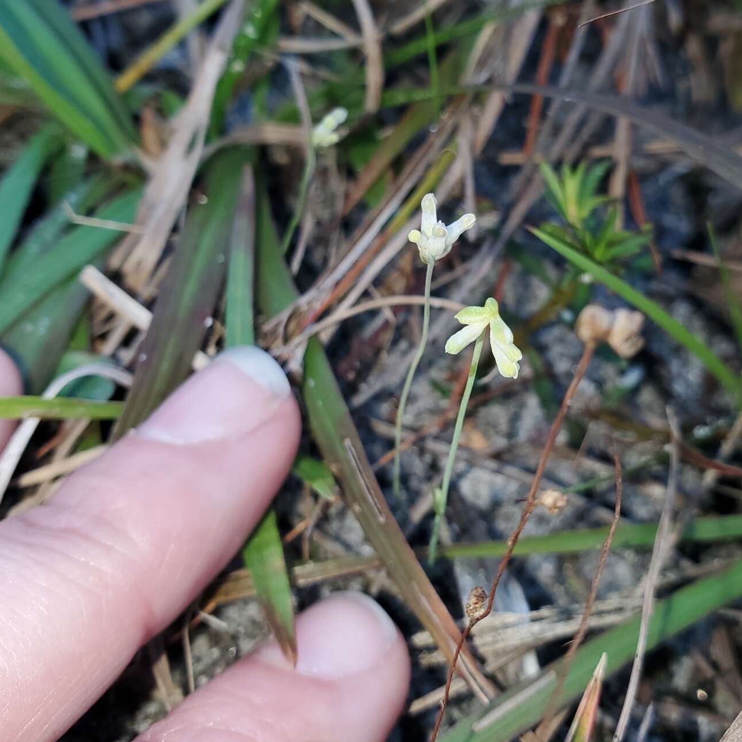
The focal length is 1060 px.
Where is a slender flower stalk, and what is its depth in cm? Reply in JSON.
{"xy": [428, 253], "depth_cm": 10.5}
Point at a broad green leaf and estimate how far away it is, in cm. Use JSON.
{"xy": [577, 676], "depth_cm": 11.9}
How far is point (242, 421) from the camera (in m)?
0.124
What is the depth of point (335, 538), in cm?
13.6
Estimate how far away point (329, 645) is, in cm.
12.0
